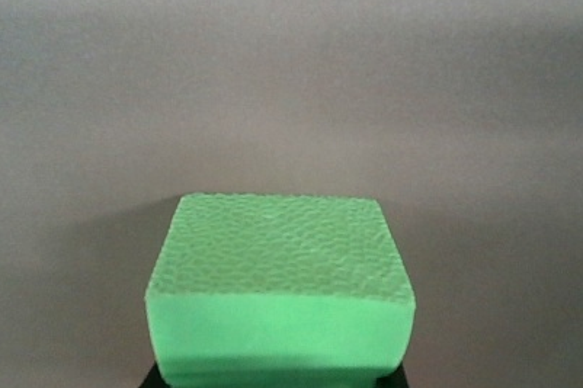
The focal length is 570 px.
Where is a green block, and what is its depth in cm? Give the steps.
Position in the image: (278, 300)
Endpoints: (154, 347), (404, 347)
Apparent size = 404 − 154 = 250 px
Real size ≈ 5.5 cm
Depth = focal length × real size ÷ apparent size = 570 × 5.5 ÷ 250 = 12.5 cm
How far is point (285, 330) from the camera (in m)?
0.122
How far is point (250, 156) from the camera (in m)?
0.168
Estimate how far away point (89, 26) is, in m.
0.154
